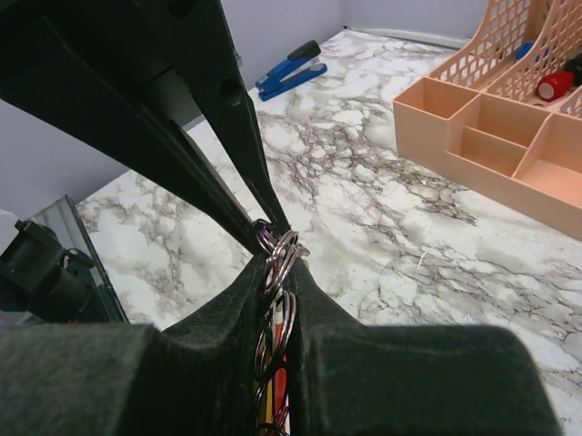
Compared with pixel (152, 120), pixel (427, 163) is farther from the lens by 0.358 metres.
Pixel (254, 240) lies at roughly 0.159 metres from the camera.
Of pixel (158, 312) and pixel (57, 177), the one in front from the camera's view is pixel (158, 312).
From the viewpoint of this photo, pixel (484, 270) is 0.367 metres away.
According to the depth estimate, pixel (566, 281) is 0.338 metres from the camera.
